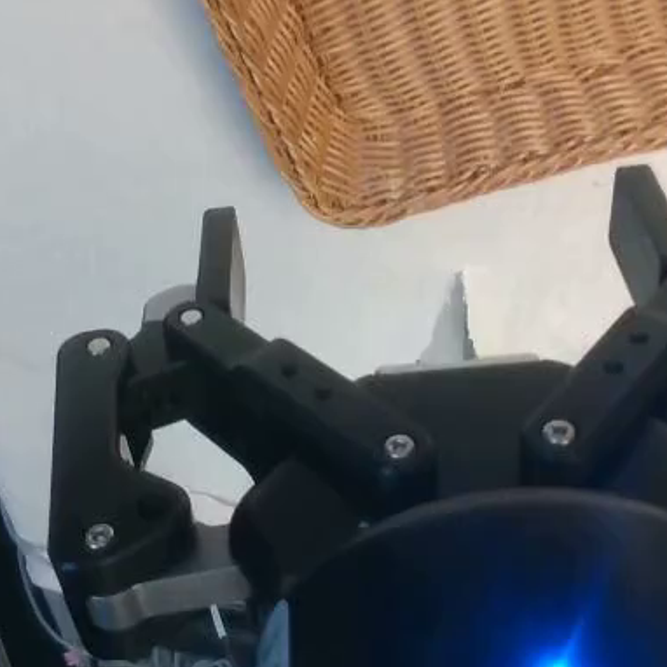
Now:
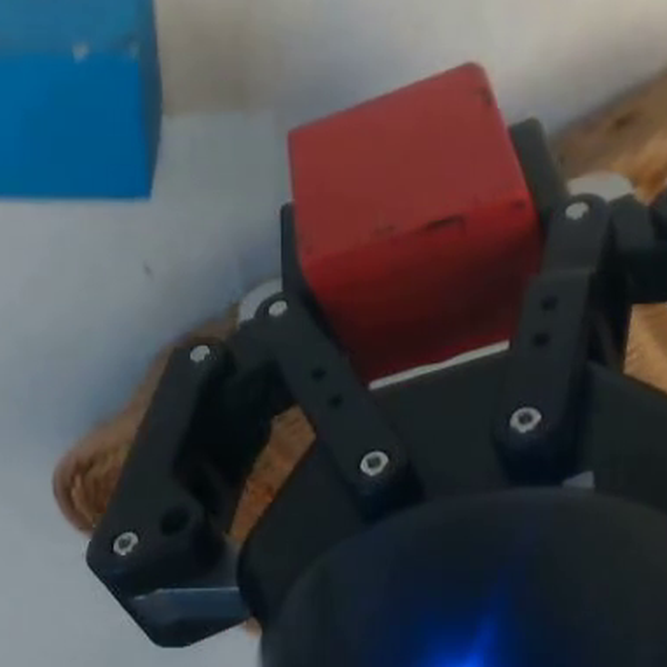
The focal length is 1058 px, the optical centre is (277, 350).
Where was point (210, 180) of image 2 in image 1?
out of view
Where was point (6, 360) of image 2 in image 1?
out of view
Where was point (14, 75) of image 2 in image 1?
out of view
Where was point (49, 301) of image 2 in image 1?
out of view
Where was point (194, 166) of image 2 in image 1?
out of view
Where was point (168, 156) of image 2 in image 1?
out of view
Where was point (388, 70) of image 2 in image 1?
out of view
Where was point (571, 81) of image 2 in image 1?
out of view
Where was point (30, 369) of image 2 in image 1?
out of view
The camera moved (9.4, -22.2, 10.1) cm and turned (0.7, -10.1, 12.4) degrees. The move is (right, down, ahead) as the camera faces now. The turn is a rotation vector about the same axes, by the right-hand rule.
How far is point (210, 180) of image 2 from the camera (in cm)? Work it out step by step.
Match in image 1: out of view, so can't triangulate
Estimated depth ≈ 36.6 cm
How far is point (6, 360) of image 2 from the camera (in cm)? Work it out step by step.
Match in image 1: out of view, so can't triangulate
Estimated depth ≈ 42.9 cm
